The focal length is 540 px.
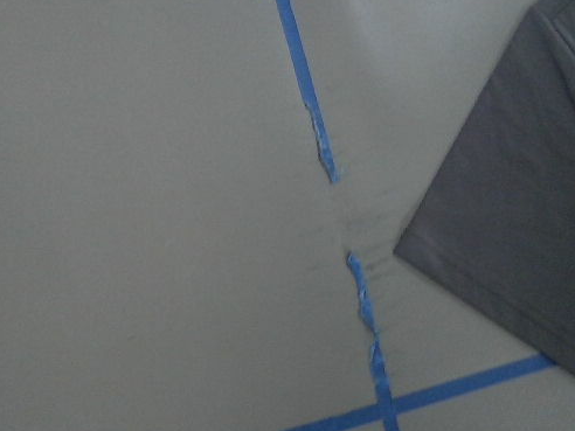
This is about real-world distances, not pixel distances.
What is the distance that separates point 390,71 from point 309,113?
2.71 inches

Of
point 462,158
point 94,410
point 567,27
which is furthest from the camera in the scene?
point 567,27

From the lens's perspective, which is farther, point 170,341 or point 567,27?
point 567,27

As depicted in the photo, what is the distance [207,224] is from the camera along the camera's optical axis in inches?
13.76

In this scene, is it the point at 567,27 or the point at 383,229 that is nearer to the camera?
the point at 383,229

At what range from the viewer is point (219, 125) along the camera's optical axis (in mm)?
361

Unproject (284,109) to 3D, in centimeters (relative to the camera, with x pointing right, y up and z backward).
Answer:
(-0.2, 7.3, -37.0)

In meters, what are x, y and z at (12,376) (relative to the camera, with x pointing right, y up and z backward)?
(-0.161, -0.094, -0.319)

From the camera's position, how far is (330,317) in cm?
35.2

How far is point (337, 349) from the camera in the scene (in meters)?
0.349

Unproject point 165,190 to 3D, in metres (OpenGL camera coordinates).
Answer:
(-0.079, 0.016, -0.349)

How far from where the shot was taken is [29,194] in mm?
336

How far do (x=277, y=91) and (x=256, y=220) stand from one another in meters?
0.091

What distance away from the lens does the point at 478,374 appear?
36.0 centimetres

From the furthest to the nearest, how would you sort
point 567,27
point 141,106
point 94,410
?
point 567,27, point 141,106, point 94,410

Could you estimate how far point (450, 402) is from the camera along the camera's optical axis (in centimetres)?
35.5

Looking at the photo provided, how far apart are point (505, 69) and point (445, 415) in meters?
0.247

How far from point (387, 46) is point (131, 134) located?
0.626 feet

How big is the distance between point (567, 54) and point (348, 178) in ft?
0.656

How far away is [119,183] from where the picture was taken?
34.5 cm

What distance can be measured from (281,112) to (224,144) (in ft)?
0.146

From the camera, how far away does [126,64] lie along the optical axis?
358 mm

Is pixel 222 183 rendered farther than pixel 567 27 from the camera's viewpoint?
No
